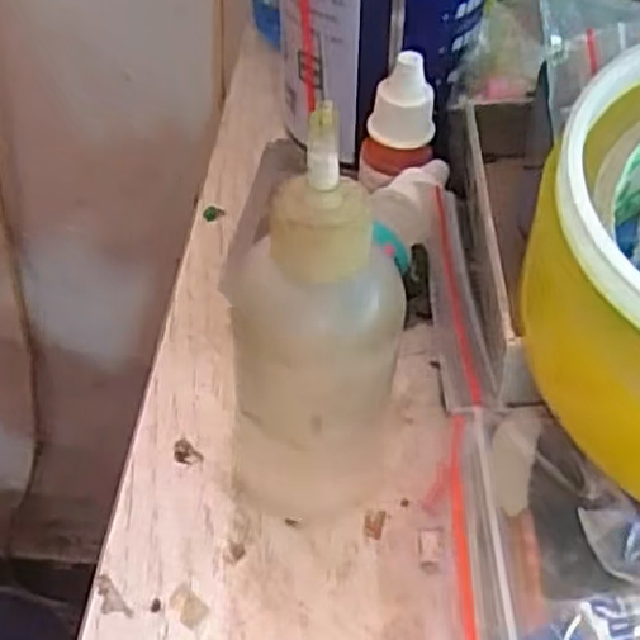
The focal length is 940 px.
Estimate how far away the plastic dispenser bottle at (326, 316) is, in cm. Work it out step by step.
Endpoints: (317, 109), (339, 515)
True span ≈ 8.2 cm
Span in pixels = √((339 - 317)² + (515 - 109)²) = 407 px
Distance = focal length × true span / span in pixels = 940 × 8.2 / 407 = 18.9 cm
